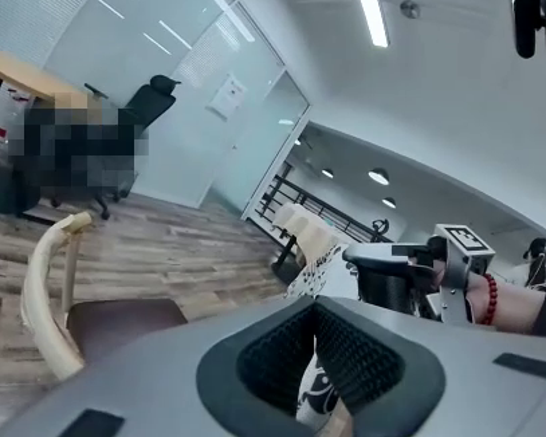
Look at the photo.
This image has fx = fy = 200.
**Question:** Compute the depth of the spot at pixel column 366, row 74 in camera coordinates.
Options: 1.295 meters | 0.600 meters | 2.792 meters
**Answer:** 2.792 meters

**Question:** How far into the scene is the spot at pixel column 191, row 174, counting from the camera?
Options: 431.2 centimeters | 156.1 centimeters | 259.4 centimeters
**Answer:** 259.4 centimeters

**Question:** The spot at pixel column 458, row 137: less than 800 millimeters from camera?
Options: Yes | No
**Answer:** No

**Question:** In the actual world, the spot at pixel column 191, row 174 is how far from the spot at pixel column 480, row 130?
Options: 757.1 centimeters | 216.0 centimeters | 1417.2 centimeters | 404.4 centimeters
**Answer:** 404.4 centimeters

